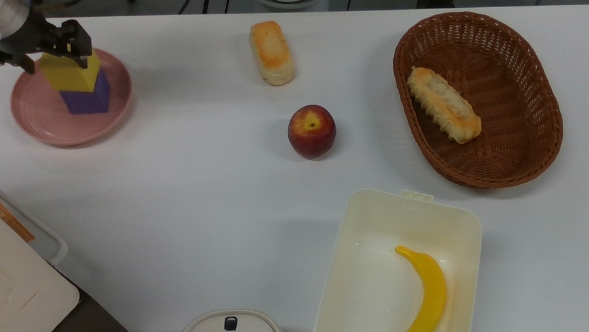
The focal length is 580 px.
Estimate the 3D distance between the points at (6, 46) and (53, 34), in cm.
6.4
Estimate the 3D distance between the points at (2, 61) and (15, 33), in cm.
13.5
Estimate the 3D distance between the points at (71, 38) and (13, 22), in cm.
9.7
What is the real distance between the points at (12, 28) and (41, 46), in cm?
9.1
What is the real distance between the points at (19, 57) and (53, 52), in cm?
4.8
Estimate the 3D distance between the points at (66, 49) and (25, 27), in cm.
9.9
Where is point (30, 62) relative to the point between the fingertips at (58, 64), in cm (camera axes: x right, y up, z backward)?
-3.8, 0.1, 0.7
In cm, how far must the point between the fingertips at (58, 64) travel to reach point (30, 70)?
4.0
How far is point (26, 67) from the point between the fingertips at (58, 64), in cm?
4.5
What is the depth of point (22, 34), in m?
0.73
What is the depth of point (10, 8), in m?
0.68
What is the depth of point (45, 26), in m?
0.77
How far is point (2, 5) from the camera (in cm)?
66.8
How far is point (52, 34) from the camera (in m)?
0.79
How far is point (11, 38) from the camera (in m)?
0.73
